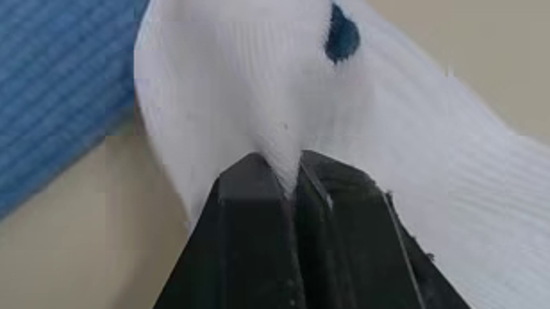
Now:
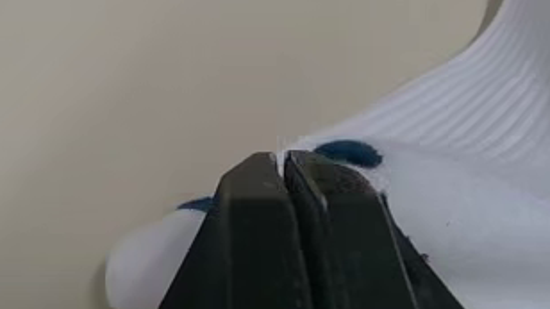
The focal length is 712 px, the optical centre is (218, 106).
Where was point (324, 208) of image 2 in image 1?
on the gripper
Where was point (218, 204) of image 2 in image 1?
on the gripper
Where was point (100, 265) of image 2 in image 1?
out of view
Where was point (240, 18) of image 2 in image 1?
out of view
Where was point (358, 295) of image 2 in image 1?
on the gripper
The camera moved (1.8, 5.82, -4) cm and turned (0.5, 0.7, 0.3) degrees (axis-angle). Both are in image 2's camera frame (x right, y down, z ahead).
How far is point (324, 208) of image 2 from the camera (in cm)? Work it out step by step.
Same point in image 1: it moves with the camera, so can't triangulate
Depth by eye ≈ 7.6 cm
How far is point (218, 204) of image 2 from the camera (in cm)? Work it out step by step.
Same point in image 1: it moves with the camera, so can't triangulate
Depth by eye ≈ 7.7 cm
